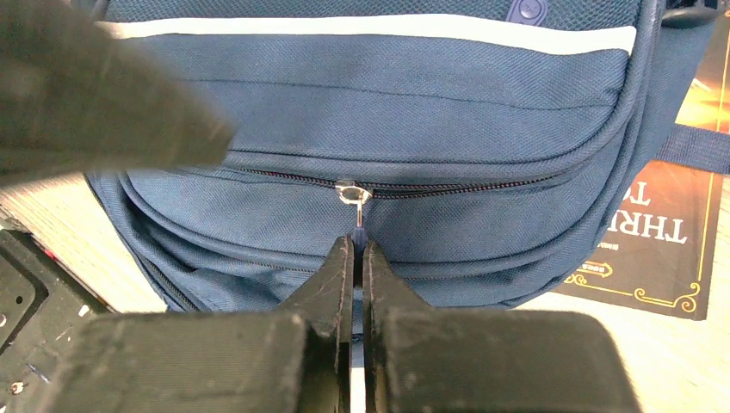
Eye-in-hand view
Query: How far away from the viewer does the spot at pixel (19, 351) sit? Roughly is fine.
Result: It's about 28 cm away.
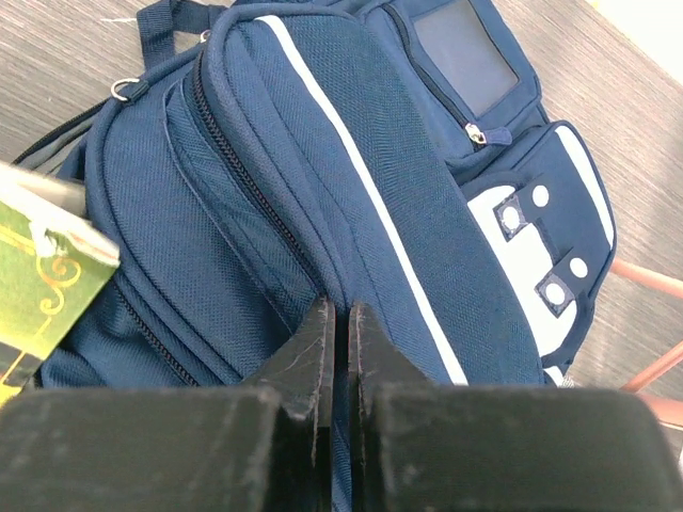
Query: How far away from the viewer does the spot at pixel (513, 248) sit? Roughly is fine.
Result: It's about 29 cm away.
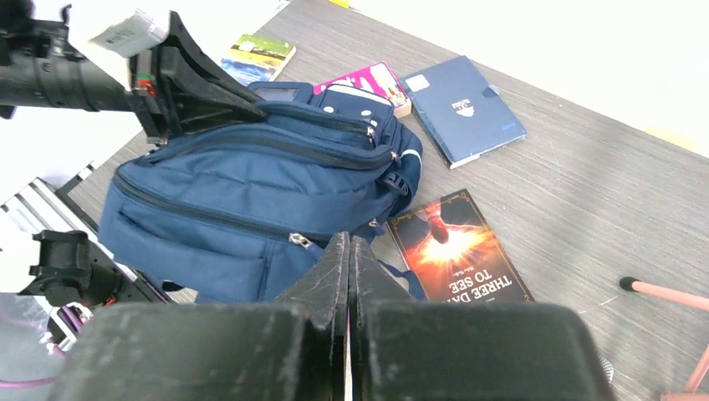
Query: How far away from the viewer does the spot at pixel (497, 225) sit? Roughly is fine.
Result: It's about 57 cm away.
